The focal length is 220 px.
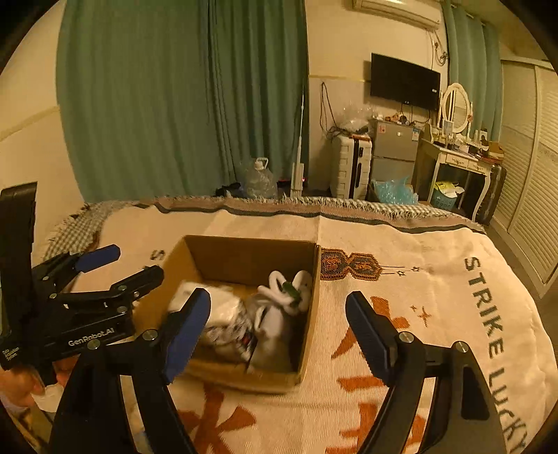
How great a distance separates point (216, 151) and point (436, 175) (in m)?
2.064

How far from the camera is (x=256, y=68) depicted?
1.550m

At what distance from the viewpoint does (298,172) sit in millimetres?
1979

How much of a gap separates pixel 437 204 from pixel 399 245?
1.631 meters

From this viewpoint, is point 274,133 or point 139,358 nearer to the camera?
point 139,358

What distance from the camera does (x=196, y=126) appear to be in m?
1.553

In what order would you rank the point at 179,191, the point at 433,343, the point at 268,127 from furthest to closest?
the point at 268,127 > the point at 179,191 > the point at 433,343

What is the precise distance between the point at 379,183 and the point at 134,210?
4.988 ft

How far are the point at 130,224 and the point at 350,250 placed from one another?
21.97 inches

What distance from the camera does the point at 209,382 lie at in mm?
240

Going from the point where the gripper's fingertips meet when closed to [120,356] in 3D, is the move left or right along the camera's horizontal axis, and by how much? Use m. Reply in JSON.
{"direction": "left", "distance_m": 0.065}

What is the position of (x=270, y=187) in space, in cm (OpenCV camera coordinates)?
(-6.5, -37.1, 164.6)

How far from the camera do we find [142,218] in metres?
0.511

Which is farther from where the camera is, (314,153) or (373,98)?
(314,153)

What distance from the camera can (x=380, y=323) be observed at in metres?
0.086

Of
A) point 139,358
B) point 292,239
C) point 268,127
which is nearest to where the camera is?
point 139,358

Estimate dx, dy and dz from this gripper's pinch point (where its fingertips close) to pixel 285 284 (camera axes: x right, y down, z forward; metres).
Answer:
(0.008, 0.027, 0.142)

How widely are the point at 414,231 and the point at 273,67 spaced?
1.902 meters

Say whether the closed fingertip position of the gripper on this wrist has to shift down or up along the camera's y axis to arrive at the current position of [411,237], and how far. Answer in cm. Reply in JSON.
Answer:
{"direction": "up", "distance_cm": 3.1}

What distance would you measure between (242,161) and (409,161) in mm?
1594

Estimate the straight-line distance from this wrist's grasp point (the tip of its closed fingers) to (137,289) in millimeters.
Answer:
107

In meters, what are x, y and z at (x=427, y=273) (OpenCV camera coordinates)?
(0.297, 0.077, 0.349)

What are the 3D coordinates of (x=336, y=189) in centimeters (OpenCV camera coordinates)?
(48.3, -37.3, 171.8)

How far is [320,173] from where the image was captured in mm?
2048

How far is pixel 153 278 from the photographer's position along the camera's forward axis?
0.151 meters

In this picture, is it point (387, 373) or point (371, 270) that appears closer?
point (387, 373)

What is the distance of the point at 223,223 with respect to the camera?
0.491m
